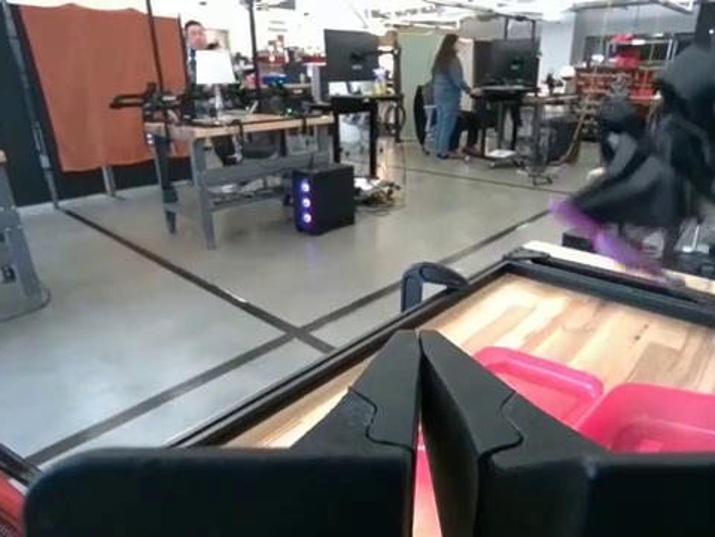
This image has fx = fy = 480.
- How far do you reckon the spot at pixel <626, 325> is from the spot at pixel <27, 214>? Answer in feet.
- 15.8 feet
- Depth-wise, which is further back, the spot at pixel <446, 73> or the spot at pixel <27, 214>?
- the spot at pixel <446, 73>
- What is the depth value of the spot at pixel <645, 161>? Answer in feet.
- 1.2 feet
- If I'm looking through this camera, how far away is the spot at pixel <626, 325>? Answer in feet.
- 2.1 feet
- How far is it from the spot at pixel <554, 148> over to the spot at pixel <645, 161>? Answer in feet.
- 17.9 feet
